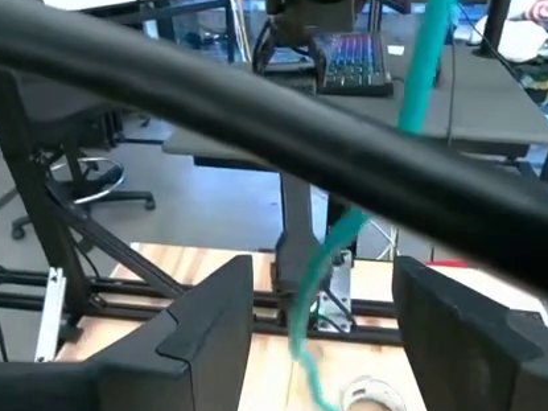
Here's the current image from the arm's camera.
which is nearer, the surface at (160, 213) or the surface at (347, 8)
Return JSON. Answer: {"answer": "surface at (347, 8)"}
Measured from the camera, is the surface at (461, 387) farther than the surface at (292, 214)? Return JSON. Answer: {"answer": false}
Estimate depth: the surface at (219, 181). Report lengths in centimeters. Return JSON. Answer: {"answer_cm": 255.6}
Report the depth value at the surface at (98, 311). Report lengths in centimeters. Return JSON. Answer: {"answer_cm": 71.8}
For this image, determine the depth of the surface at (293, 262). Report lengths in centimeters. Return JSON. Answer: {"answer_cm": 60.3}
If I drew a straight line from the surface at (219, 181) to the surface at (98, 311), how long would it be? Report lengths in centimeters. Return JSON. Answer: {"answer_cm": 186.6}
